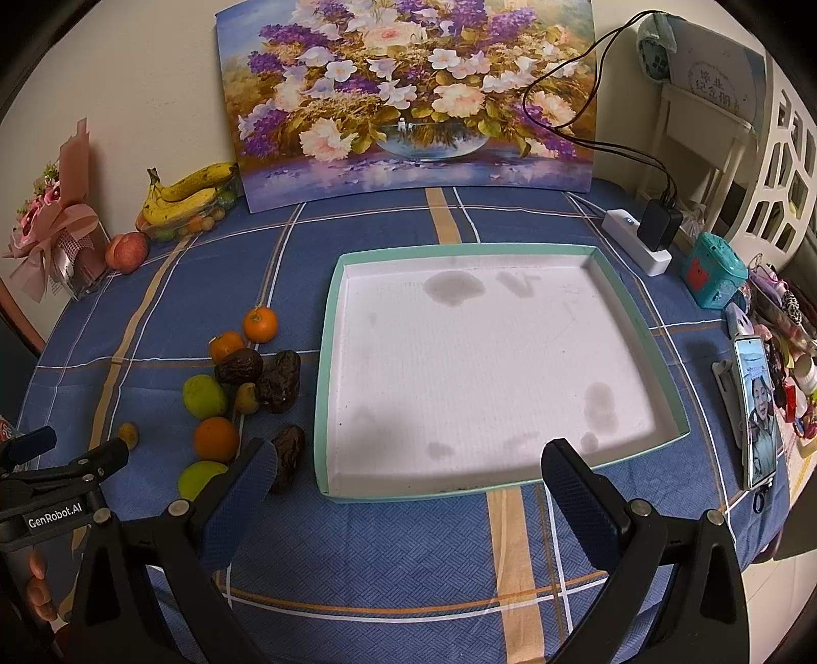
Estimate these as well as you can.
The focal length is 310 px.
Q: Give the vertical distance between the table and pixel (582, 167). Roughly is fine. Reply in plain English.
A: It's 47 mm up.
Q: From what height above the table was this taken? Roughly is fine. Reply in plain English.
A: It's 218 mm up.
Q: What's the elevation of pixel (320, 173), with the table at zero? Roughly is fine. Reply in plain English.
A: Its height is 39 mm.
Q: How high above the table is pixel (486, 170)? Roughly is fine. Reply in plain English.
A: Its height is 25 mm.
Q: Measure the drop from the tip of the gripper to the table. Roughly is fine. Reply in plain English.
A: The drop is 91 mm.
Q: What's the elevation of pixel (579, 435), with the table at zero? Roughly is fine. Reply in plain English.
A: It's 0 mm up.
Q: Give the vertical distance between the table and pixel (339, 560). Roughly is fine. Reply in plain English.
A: Its height is 0 mm.
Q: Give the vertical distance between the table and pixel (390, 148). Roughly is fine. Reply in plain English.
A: It's 65 mm up.
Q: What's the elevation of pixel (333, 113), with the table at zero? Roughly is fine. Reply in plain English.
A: It's 131 mm up.
